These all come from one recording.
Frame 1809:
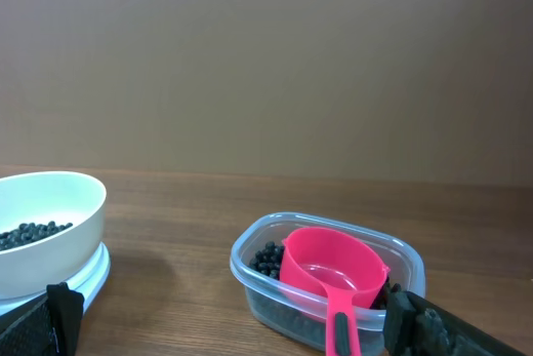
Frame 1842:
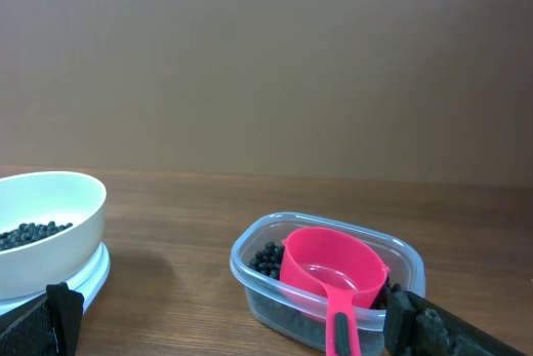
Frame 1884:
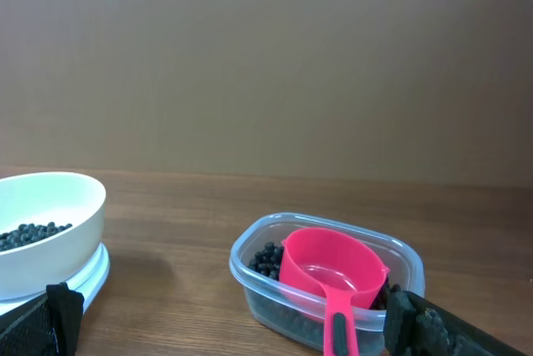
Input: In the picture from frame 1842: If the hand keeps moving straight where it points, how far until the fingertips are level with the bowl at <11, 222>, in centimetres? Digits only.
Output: 25.5
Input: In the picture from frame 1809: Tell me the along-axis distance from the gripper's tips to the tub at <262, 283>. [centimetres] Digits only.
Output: 13.9
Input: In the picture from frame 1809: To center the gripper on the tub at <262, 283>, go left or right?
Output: right
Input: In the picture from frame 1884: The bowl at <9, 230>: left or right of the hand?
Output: left
